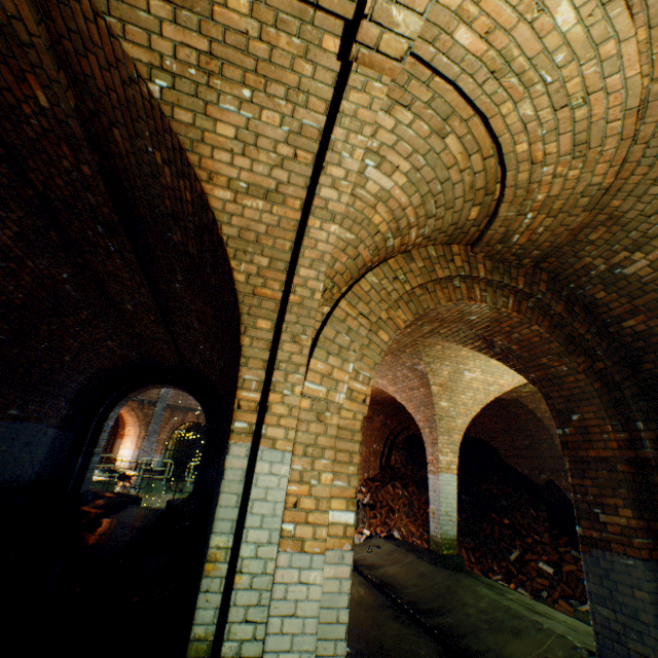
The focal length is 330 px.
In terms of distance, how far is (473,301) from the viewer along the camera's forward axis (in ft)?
12.9

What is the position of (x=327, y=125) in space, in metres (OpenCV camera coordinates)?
(-0.01, -1.59, 2.58)

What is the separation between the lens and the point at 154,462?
23.1 m

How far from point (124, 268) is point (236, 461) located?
13.6 ft

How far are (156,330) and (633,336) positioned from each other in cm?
882

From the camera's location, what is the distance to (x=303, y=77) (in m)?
2.36

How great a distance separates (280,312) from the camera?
3.07 metres

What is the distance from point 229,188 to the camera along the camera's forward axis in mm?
2764

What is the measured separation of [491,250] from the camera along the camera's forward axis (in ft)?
12.7

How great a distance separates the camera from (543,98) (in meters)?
2.31

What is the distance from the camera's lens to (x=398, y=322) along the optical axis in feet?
11.5

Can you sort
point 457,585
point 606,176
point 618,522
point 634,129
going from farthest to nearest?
point 457,585 > point 618,522 > point 606,176 > point 634,129

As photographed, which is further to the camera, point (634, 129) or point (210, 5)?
point (634, 129)

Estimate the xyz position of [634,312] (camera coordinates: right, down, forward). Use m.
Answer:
(3.60, -0.20, 3.87)

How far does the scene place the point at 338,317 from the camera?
3125 mm

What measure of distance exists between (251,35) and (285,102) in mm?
420

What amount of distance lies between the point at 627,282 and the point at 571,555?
26.4 feet

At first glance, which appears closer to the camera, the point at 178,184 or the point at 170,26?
the point at 170,26

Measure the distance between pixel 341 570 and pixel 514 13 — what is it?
12.9ft

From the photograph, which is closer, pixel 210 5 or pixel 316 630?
pixel 210 5

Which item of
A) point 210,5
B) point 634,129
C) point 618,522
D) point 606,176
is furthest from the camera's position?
point 618,522

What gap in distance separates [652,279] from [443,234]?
225 centimetres

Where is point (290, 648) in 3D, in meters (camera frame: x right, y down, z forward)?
(-0.26, 2.14, 2.21)
